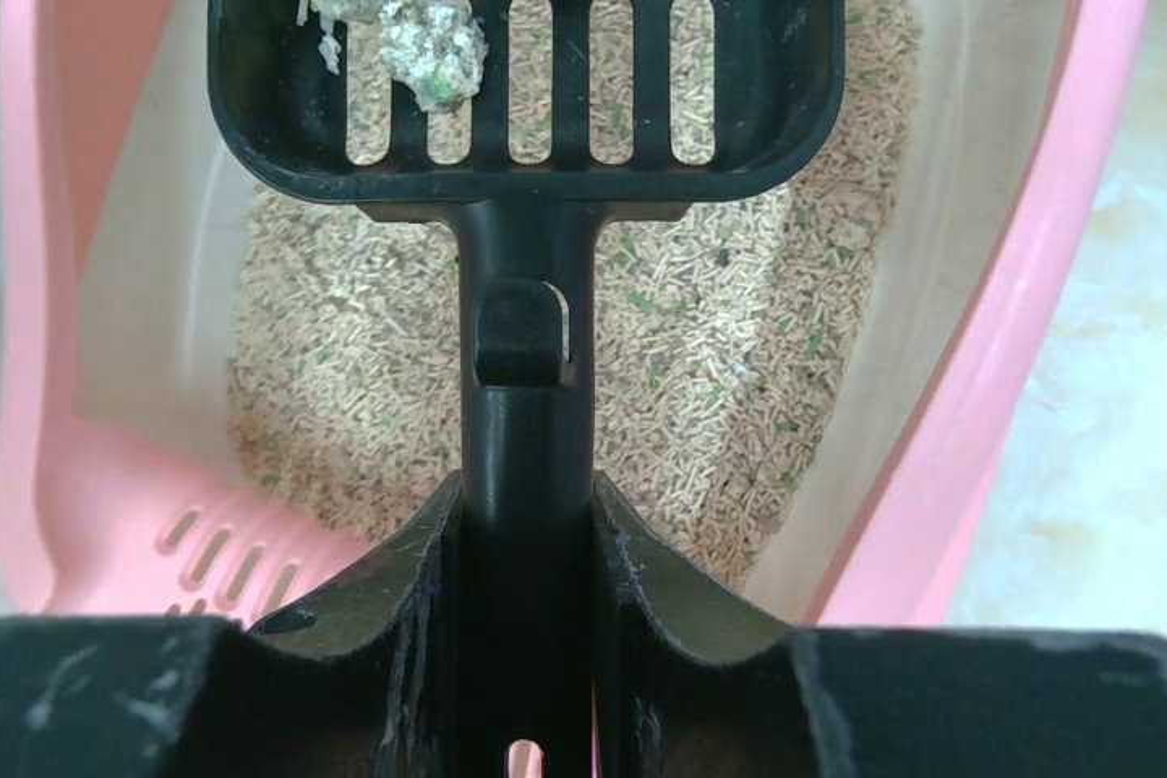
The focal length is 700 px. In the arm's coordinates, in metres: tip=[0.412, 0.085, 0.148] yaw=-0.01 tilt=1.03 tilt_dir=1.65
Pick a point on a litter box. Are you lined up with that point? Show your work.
Litter box: at (984, 373)
Spot straight below the gripper: (532, 490)
Offset right in the image ≈ 0.091 m
Offset up in the image ≈ 0.023 m
Image right, in the arm's axes = (cos(yaw), sin(yaw)) = (cos(-0.01), sin(-0.01)) = (1.000, -0.010)
Image up, in the arm's axes = (-sin(yaw), cos(yaw)) = (0.010, 1.000)
Move = offset right × image right + offset up × image up = 0.091 × (1.000, -0.010) + 0.023 × (0.010, 1.000) = (0.091, 0.022) m
Goal = tip + move = (0.412, 0.085) + (0.091, 0.022) = (0.503, 0.107) m
Length of the move = √(0.091² + 0.022²) = 0.094 m
Lined up (within 0.02 m)? 0.094 ≥ 0.02, so no
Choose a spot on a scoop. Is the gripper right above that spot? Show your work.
Scoop: at (521, 242)
Spot straight below the gripper: (532, 490)
Offset right in the image ≈ 0.005 m
Offset up in the image ≈ 0.039 m
Image right, in the arm's axes = (cos(yaw), sin(yaw)) = (cos(-0.01), sin(-0.01)) = (1.000, -0.010)
Image up, in the arm's axes = (-sin(yaw), cos(yaw)) = (0.010, 1.000)
Move = offset right × image right + offset up × image up = 0.005 × (1.000, -0.010) + 0.039 × (0.010, 1.000) = (0.005, 0.039) m
Goal = tip + move = (0.412, 0.085) + (0.005, 0.039) = (0.417, 0.124) m
Length of the move = √(0.005² + 0.039²) = 0.039 m
Lined up (within 0.02 m)? 0.039 ≥ 0.02, so no
